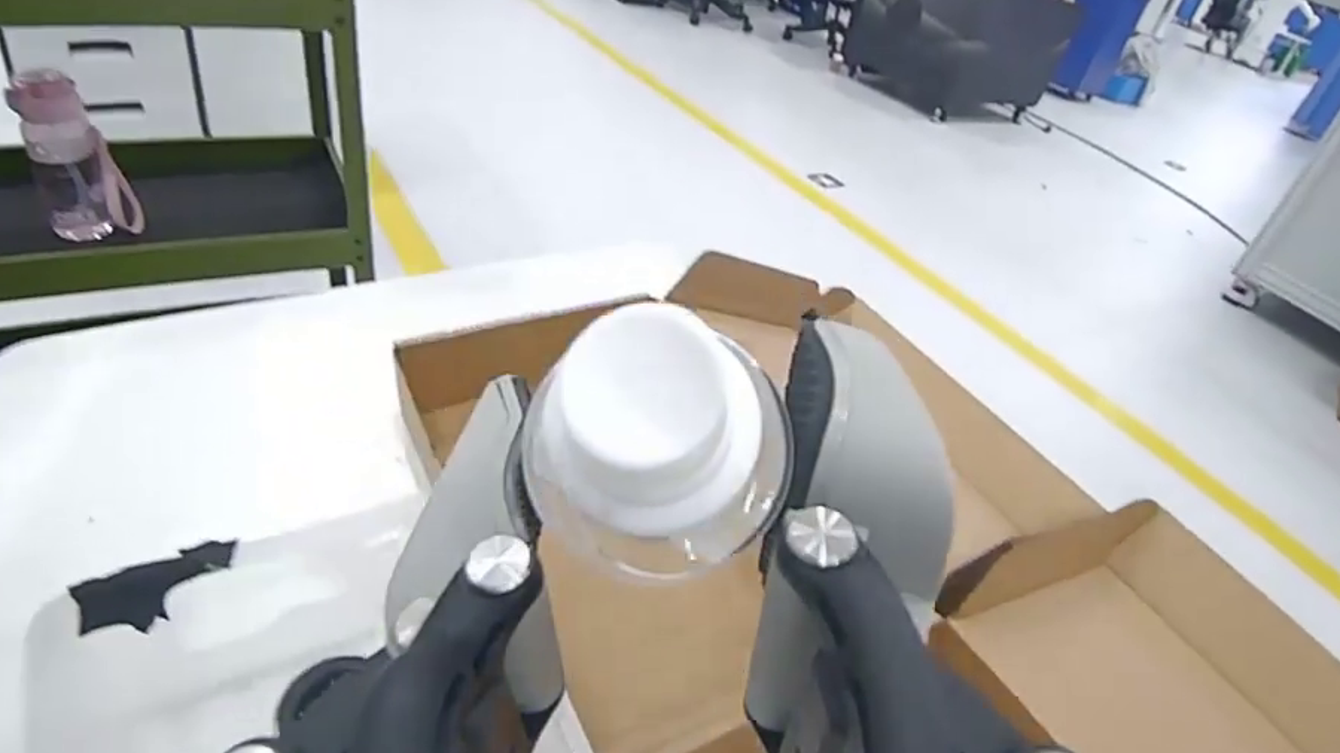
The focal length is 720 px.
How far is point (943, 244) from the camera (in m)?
2.23
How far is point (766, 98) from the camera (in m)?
3.05
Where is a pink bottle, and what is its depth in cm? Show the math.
Position in the image: (90, 200)
Edge pixels: (33, 169), (106, 143)
Apparent size = √((106 - 33)² + (169 - 143)²) = 77 px
Actual size ≈ 8.8 cm
Depth = focal length × actual size / apparent size = 720 × 8.8 / 77 = 82.3 cm
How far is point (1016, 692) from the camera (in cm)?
36.1
